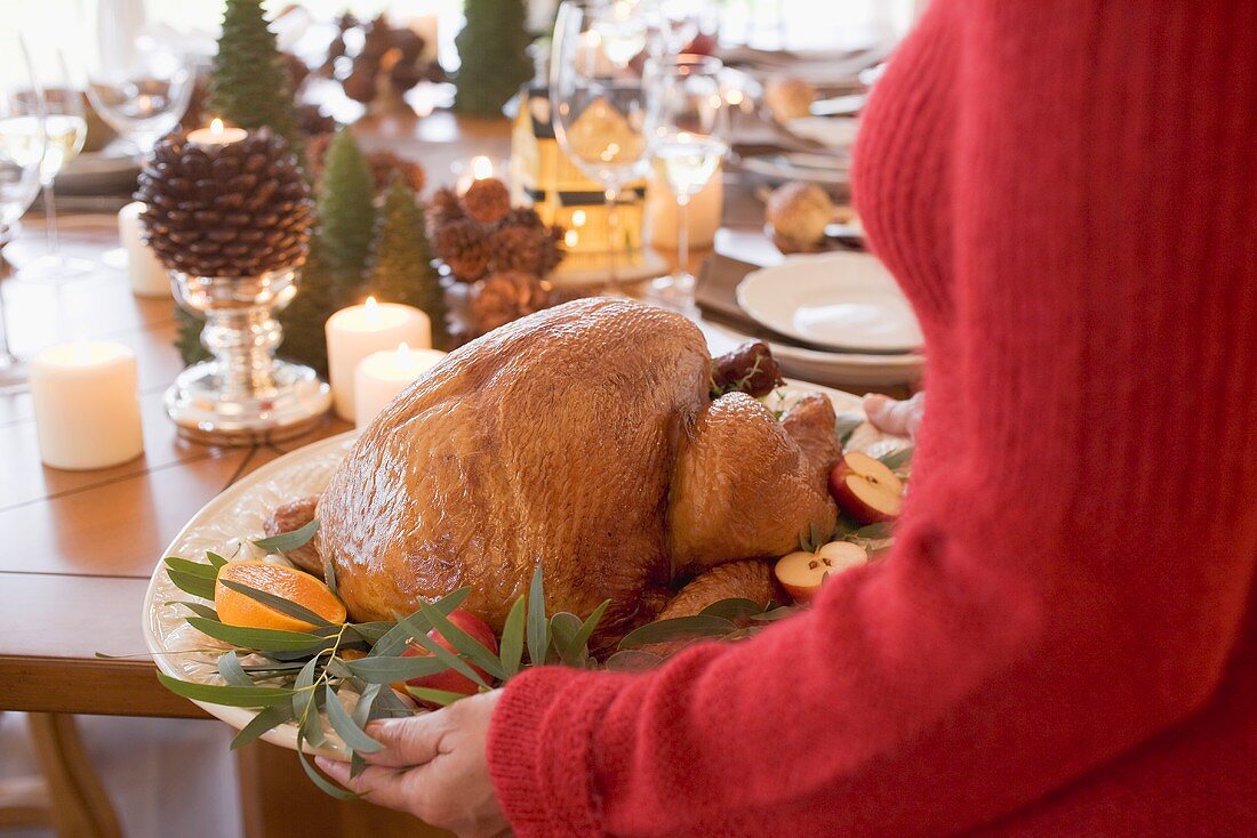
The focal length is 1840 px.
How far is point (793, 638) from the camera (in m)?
0.858
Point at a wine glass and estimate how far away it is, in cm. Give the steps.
Location: (686, 146)
Edge pixels: (678, 301), (690, 55)
Size in pixels = sqrt((690 - 678)^2 + (301 - 55)^2) = 246 px
Real size ≈ 21.4 cm
Depth = focal length * real size / size in pixels = 1840 * 21.4 / 246 = 160.1 cm
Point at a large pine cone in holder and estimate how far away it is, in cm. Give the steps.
Location: (225, 207)
Edge pixels: (136, 196), (313, 216)
Size in pixels = sqrt((313 - 136)^2 + (216 - 196)^2) = 178 px
Real size ≈ 12.9 cm
Depth = focal length * real size / size in pixels = 1840 * 12.9 / 178 = 133.3 cm
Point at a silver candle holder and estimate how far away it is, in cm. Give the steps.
Location: (242, 364)
Edge pixels: (229, 276), (255, 442)
Size in pixels = sqrt((255 - 229)^2 + (442 - 276)^2) = 168 px
Real size ≈ 12.6 cm
Depth = focal length * real size / size in pixels = 1840 * 12.6 / 168 = 138.0 cm
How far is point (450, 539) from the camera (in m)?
1.007
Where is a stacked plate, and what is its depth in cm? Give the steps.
Location: (833, 320)
Edge pixels: (738, 284), (925, 357)
Size in pixels = sqrt((925 - 738)^2 + (357 - 284)^2) = 201 px
Real size ≈ 16.0 cm
Depth = focal length * real size / size in pixels = 1840 * 16.0 / 201 = 146.5 cm
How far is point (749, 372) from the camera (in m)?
1.212
